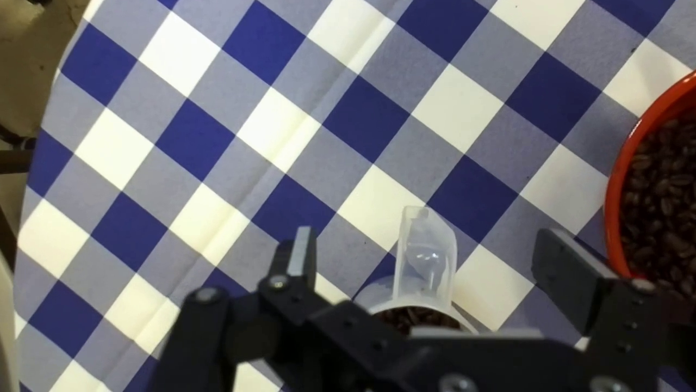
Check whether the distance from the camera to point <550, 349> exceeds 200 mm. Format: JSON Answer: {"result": false}
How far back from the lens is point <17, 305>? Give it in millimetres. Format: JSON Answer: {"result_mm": 292}
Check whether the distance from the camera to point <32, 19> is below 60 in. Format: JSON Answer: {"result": true}
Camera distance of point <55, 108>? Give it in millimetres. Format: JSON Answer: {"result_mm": 282}
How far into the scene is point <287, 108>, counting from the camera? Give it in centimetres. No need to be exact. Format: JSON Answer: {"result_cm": 27}
